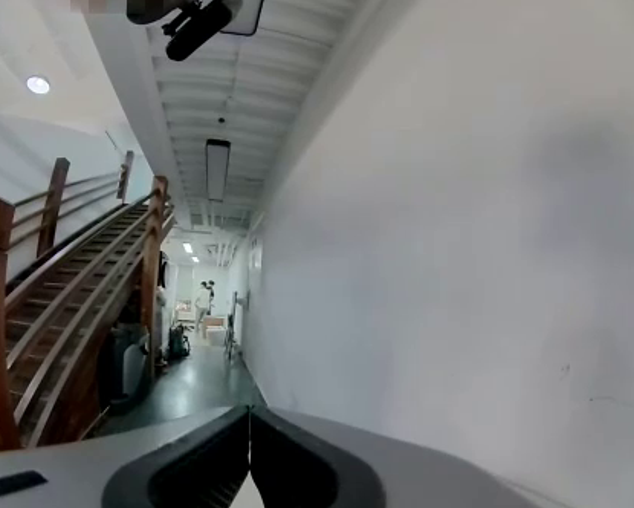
Q1. Guess how far the corridor near (207, 375) is from the lens.
A1. 2.40 meters

Q2. Is the spot at pixel (307, 124) at a shallower depth than the spot at pixel (321, 390)? (yes/no)
A2. No

Q3. please estimate depth for the spot at pixel (187, 202)
A3. 3.34 meters

Q4. Report the point-to-point distance between the spot at pixel (213, 198) and the corridor near (207, 375).
A4. 2.27 meters

